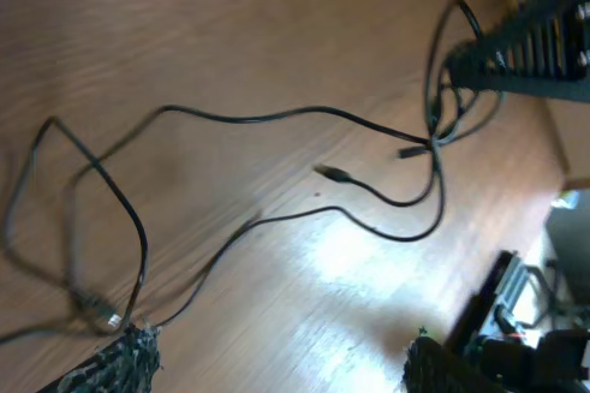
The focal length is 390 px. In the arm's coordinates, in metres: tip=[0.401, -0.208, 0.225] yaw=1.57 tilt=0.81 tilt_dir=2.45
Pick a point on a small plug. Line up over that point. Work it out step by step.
Small plug: at (333, 173)
Where the gripper would land: (110, 297)
Offset right in the image ≈ 0.219 m
Offset up in the image ≈ 0.127 m
Image right, in the arm's axes = (cos(yaw), sin(yaw)) = (cos(1.57), sin(1.57)) = (0.001, 1.000)
Image up, in the arm's axes = (-sin(yaw), cos(yaw)) = (-1.000, 0.001)
Move = offset right * image right + offset up * image up = 0.219 * (0.001, 1.000) + 0.127 * (-1.000, 0.001) = (-0.127, 0.219) m
Target = tip + move = (0.401, -0.208) + (-0.127, 0.219) = (0.274, 0.011) m
Distance to move = sqrt((-0.127)^2 + 0.219^2) = 0.253 m
Already lined up (within 0.02 m)? 0.253 >= 0.02, so no
